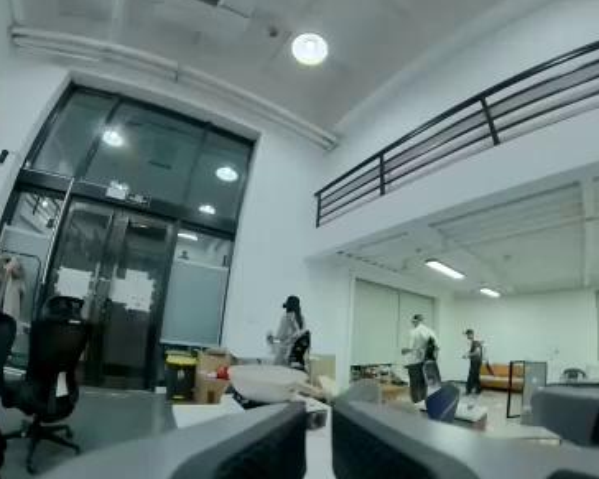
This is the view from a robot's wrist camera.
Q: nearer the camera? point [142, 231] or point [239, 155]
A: Point [142, 231].
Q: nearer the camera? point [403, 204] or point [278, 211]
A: Point [403, 204].
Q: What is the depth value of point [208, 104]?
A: 401 cm.
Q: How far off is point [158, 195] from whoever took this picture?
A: 358 cm.
